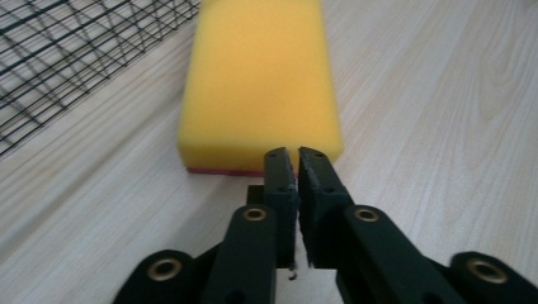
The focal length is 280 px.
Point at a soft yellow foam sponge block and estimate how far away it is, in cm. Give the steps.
Location: (260, 103)
Opposite edges: (187, 86), (331, 86)
Size in the image = 331 - 187 = 144 px
True size ≈ 6.8 cm
Distance from the camera = focal length * true size / size in the image = 280 * 6.8 / 144 = 13.2 cm
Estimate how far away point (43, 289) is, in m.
0.108
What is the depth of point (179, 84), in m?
0.158
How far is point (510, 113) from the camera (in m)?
0.184
